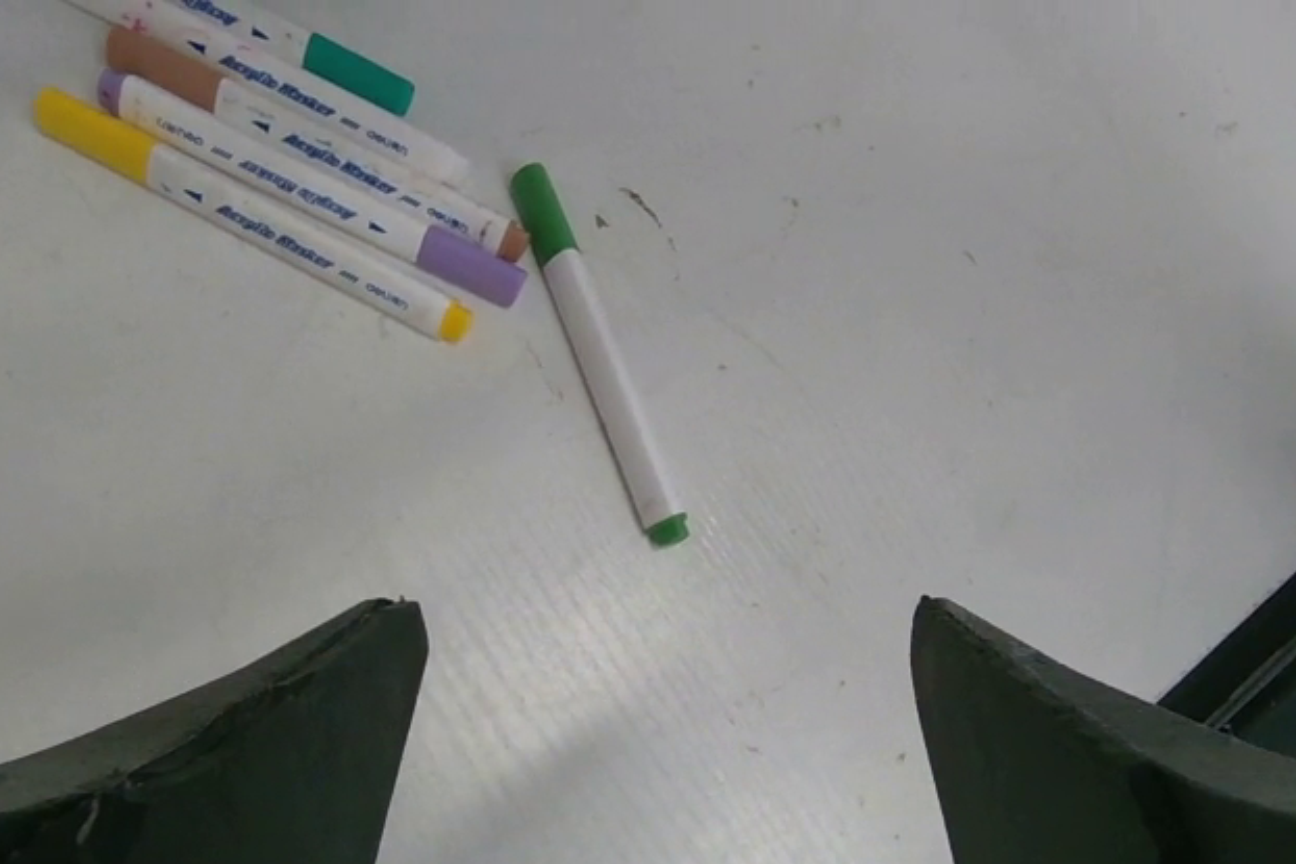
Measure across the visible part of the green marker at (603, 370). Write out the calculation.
True span ≈ 12.3 cm
Endpoints: (523, 169), (673, 544)
Apparent span = √((673 − 523)² + (544 − 169)²) = 404 px
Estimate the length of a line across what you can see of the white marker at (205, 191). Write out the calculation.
True span ≈ 12.4 cm
Endpoints: (36, 104), (467, 328)
Apparent span = √((467 − 36)² + (328 − 104)²) = 486 px
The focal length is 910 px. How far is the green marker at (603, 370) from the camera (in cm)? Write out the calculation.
Distance from the camera = focal length × true span ÷ apparent span = 910 × 12.3 ÷ 404 = 27.7 cm
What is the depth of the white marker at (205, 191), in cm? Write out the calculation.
Distance from the camera = focal length × true span ÷ apparent span = 910 × 12.4 ÷ 486 = 23.2 cm
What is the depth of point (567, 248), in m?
0.27
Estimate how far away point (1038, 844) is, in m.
0.10
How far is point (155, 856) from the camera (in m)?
0.07
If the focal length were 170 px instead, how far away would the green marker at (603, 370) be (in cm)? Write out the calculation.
Distance from the camera = focal length × true span ÷ apparent span = 170 × 12.3 ÷ 404 = 5.2 cm
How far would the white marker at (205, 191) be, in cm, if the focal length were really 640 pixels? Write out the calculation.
Distance from the camera = focal length × true span ÷ apparent span = 640 × 12.4 ÷ 486 = 16.3 cm
